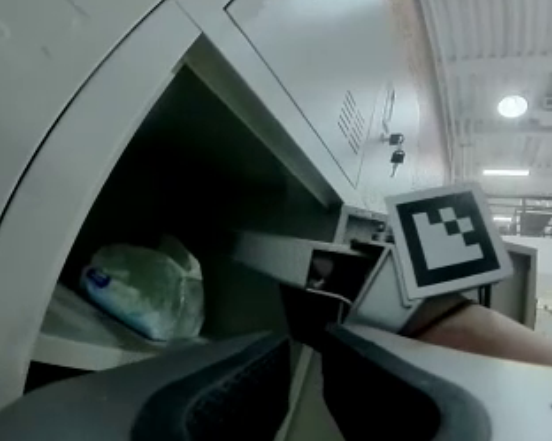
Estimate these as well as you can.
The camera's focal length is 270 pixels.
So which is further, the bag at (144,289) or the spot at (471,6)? That's the spot at (471,6).
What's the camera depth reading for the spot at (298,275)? About 185 millimetres.
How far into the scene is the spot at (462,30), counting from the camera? 3040 millimetres from the camera.
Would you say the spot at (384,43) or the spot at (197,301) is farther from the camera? The spot at (384,43) is further.
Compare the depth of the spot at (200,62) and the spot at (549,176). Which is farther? It would be the spot at (549,176).
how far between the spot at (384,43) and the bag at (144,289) 550 millimetres
